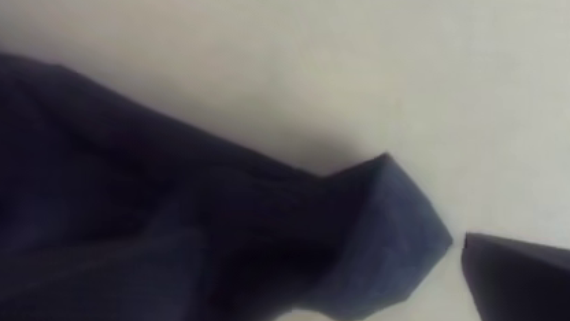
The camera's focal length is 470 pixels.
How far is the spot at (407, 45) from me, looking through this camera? About 7.2 in
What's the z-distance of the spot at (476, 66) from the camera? About 6.8 in
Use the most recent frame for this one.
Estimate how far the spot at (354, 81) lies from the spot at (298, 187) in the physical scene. About 2.2 in
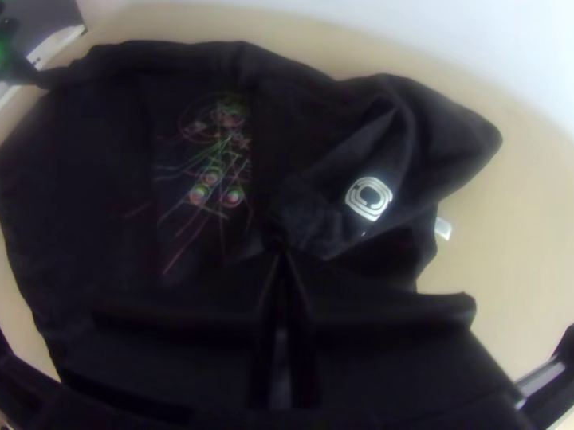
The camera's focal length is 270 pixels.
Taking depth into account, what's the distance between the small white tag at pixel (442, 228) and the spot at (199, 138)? About 9.0 in
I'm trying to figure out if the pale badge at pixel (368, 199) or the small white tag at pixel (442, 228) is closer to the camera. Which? The pale badge
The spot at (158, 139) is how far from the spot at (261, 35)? About 9.0 in
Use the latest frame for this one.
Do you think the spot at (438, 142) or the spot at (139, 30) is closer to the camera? The spot at (438, 142)
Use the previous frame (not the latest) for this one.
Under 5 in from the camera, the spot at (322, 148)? No
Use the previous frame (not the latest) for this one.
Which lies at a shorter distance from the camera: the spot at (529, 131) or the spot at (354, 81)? The spot at (529, 131)
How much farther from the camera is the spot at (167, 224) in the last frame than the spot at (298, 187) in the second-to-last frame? 1.9 in
